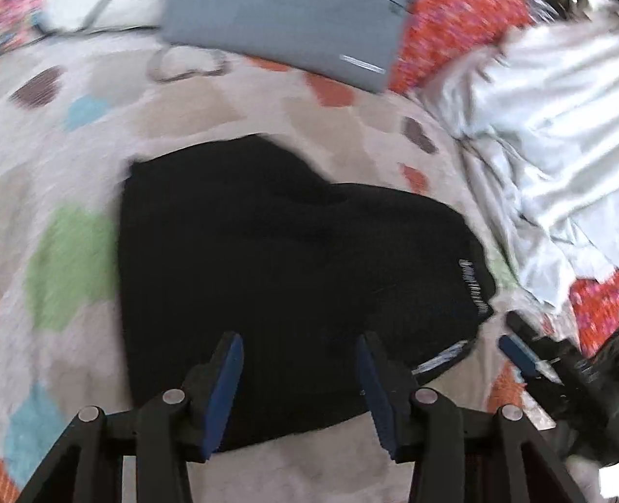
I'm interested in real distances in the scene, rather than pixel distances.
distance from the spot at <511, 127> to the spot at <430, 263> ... 39.6 centimeters.
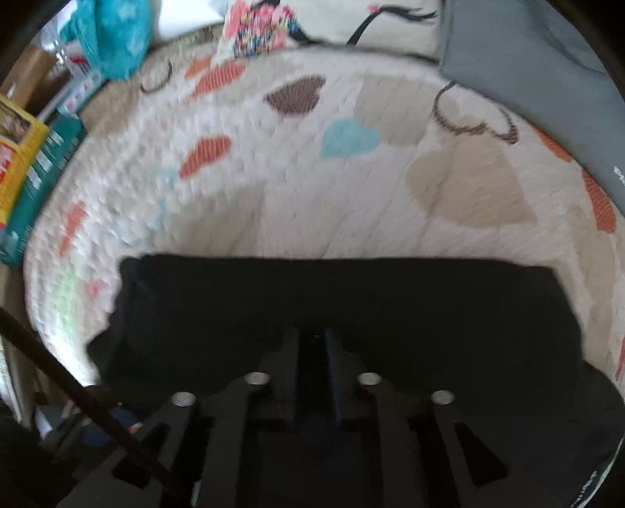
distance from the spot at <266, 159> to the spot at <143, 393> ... 20.4 centimeters.
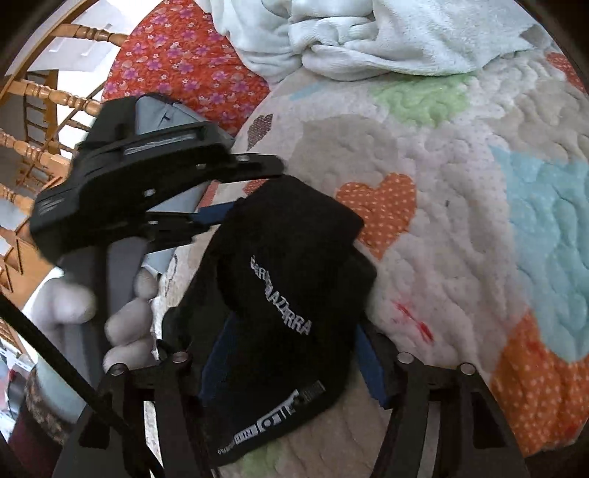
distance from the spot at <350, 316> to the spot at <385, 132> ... 12.5 centimeters.
